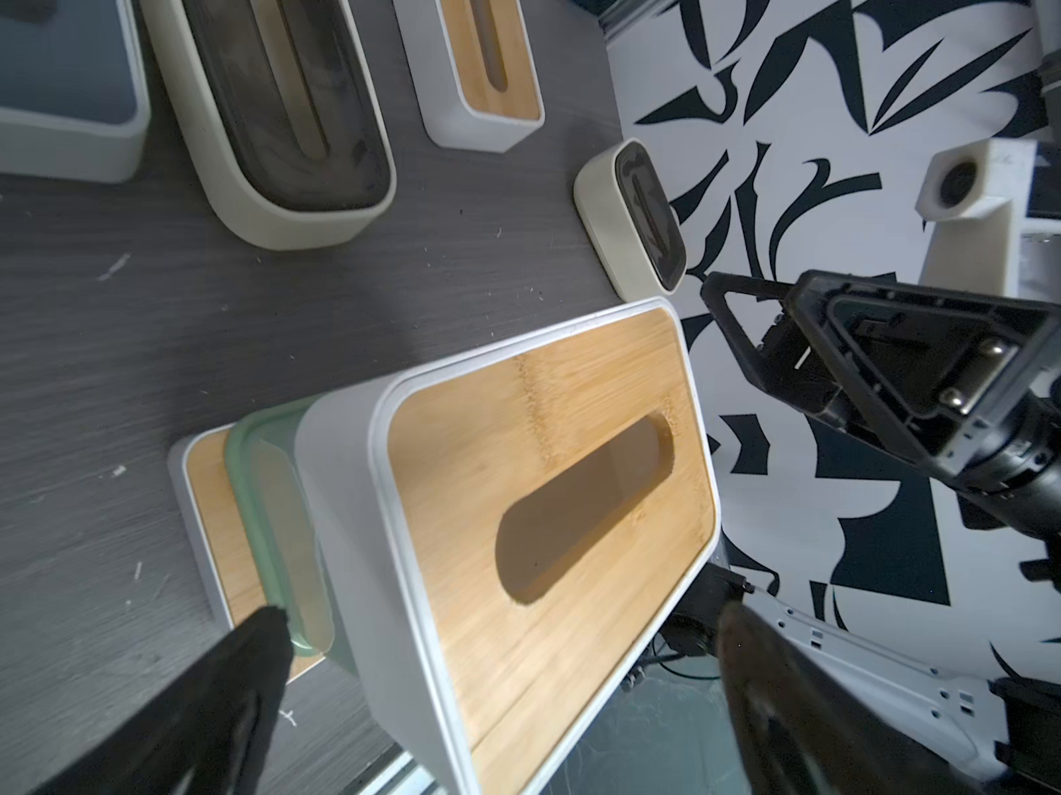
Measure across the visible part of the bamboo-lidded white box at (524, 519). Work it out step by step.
Real span ~ 12.2 cm
Opposite edges: (474, 351), (587, 725)
Span in the image = sqrt((587 - 474)**2 + (725 - 351)**2) = 391 px
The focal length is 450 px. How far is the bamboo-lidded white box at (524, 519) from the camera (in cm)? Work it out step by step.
Distance = focal length * real span / span in the image = 450 * 12.2 / 391 = 14.0 cm
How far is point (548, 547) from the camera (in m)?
0.148
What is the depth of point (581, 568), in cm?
15.7
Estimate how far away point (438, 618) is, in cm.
11.8
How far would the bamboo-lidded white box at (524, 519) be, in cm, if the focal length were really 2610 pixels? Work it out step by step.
Distance = focal length * real span / span in the image = 2610 * 12.2 / 391 = 81.4 cm
